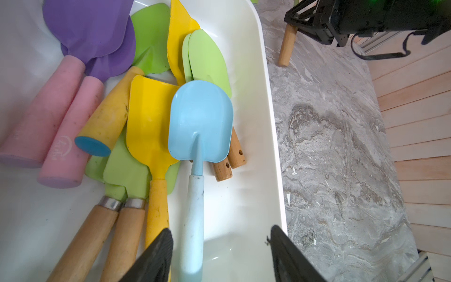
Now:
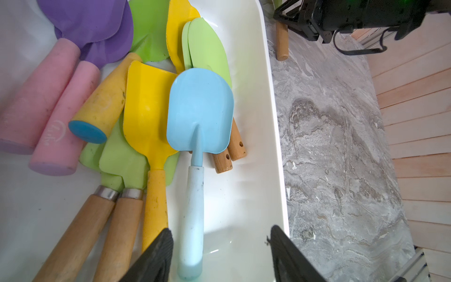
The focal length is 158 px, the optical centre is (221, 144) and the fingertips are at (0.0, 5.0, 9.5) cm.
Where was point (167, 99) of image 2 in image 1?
[169, 111]
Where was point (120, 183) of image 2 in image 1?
[123, 194]
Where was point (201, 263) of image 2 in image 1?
[201, 271]
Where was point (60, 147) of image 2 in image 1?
[67, 161]
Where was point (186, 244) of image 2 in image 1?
[186, 252]
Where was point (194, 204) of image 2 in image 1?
[194, 213]
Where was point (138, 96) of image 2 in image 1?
[140, 109]
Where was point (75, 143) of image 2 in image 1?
[81, 156]
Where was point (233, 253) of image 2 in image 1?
[233, 259]
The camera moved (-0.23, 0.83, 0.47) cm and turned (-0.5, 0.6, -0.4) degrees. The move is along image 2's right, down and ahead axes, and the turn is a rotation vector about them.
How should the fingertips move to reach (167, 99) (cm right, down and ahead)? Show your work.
Same point in image 1: (169, 111)
Lens distortion: small, but non-square pixels can throw off triangulation
Depth ≈ 16.7 cm
Right of the camera ≈ -5.7 cm
Down from the camera ≈ -4.4 cm
From the fingertips = (right, down, depth) - fingertips = (-5.7, -4.4, 16.7) - (0.0, 5.0, 9.5) = (-5.7, -9.4, 7.2) cm
Between the fingers? no
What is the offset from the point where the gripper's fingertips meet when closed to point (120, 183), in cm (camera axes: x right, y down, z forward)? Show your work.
Same point in image 1: (123, 194)
Lens distortion: small
With the camera's turn undone = (123, 194) rotated by (0.5, -0.6, 0.4) degrees = (121, 192)
Disparity in y = 192 - 183 = 9 px, too small to triangulate
Depth ≈ 14.9 cm
Right of the camera ≈ -9.6 cm
Down from the camera ≈ 3.5 cm
From the fingertips = (right, down, depth) - fingertips = (-9.6, 3.5, 14.9) - (0.0, 5.0, 9.5) = (-9.6, -1.5, 5.4) cm
Between the fingers? no
